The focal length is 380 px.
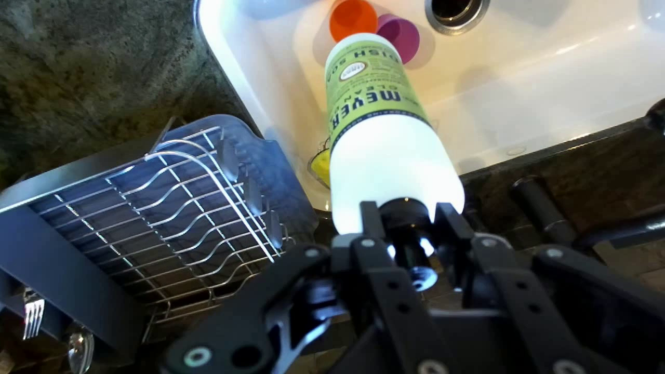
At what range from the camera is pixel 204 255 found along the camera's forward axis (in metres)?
0.629

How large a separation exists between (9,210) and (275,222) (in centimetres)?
36.6

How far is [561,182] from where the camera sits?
621 mm

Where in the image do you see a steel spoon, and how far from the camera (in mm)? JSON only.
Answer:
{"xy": [80, 350], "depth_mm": 565}

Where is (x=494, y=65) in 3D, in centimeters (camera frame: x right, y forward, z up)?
(30.4, 72.5, 23.4)

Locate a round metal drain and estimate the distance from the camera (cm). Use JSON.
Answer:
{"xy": [457, 23], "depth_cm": 69.3}

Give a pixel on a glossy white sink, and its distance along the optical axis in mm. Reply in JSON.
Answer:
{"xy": [519, 78], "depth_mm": 715}

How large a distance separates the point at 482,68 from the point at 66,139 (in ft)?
2.324

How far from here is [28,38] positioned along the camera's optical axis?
0.460m

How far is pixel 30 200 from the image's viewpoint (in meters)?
0.463

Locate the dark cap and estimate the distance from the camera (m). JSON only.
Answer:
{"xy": [407, 212], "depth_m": 0.161}

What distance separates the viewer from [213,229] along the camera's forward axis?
1.948ft

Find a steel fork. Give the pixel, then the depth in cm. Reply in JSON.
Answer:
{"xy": [34, 314], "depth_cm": 54.4}

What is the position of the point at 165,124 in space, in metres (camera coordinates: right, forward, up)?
(-0.237, 0.534, 0.089)

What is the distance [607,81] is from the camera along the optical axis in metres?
0.643

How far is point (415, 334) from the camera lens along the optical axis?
0.079m

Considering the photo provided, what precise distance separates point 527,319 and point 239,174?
1.425ft

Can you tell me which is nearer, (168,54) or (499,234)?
(168,54)

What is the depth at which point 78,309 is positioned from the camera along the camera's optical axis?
0.573m

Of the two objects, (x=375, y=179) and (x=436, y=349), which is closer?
(x=436, y=349)

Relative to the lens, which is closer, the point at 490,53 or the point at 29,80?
the point at 29,80

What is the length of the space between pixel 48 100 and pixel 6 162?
15.0 cm
